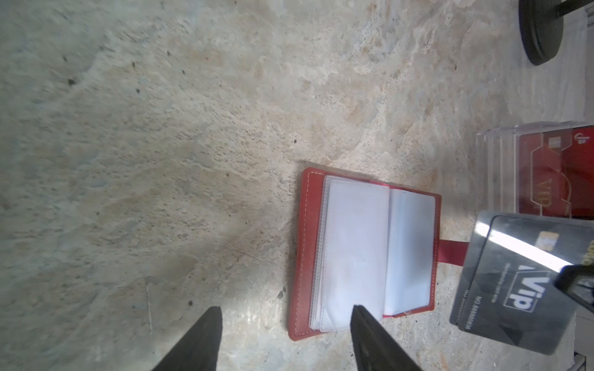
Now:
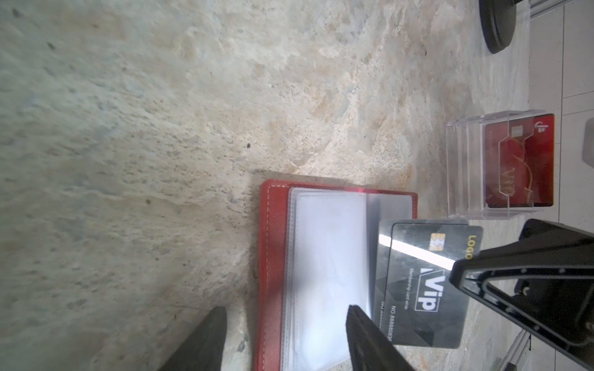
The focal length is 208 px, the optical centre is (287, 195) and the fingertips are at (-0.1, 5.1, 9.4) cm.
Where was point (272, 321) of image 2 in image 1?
[305, 279]
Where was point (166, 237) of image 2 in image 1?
[236, 201]
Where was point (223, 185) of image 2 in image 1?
[275, 169]
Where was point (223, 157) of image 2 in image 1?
[277, 148]
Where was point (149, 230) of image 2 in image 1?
[226, 194]
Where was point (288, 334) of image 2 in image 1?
[317, 291]
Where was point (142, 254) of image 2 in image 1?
[221, 210]
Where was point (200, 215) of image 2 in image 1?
[258, 189]
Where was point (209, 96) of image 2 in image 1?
[271, 104]
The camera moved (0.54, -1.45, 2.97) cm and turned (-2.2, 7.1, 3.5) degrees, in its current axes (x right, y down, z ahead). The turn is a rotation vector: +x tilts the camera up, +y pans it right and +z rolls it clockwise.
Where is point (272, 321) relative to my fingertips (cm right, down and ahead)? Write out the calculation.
In image 1: (305, 279)
Lens distortion: small
Without the rotation = (305, 279) rotated by (2.2, -7.1, -3.5) degrees = (284, 269)
Disparity in y = 269 - 321 = -52 px
Pixels from centre = 269 - 195 = 74 px
Depth = (focal length * move down - pixels from centre * move ahead) / disparity = (208 * (-1.45) - 74 * 2.97) / (-52) = (-301.6 - 219.78) / (-52) = -521.38 / (-52) = 10.0 cm
Right of the camera: about -0.7 cm
Down from the camera: about 5.7 cm
From the fingertips = (right, down, depth) - fingertips = (-0.7, 5.7, 10.0) - (-0.1, 5.1, 9.4) = (-0.6, 0.6, 0.6) cm
Is that point where the fingertips would close? yes
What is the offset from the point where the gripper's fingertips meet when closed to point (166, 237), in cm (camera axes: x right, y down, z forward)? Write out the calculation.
In image 1: (236, 201)
Lens distortion: small
Without the rotation = (236, 201) rotated by (2.2, -7.1, -3.5) degrees = (208, 197)
Disparity in x = 208 - 166 = 42 px
Pixels from centre = 208 - 287 = -79 px
Depth = (focal length * move right - pixels from centre * move ahead) / disparity = (208 * 0.54 - (-79) * 2.97) / 42 = (112.32 - (-234.63)) / 42 = 346.95 / 42 = 8.3 cm
Right of the camera = (x - centre x) * depth / focal length = (166 - 287) * 8.3 / 208 = -4.8 cm
Down from the camera = (y - centre y) * depth / focal length = (237 - 195) * 8.3 / 208 = 1.7 cm
From the fingertips = (right, down, depth) - fingertips = (-4.8, 1.7, 8.3) - (-0.1, 5.1, 9.4) = (-4.7, -3.4, -1.1) cm
Is that point where the fingertips would close? no
